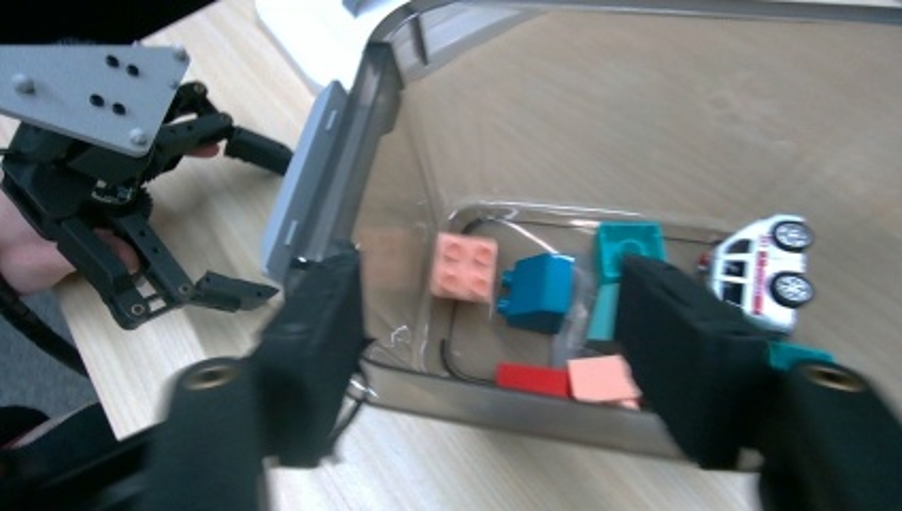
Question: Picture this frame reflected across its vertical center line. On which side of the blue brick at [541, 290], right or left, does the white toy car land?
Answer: Left.

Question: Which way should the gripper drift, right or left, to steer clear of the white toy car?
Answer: Left.

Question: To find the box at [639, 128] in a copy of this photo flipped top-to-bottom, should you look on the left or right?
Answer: Right.

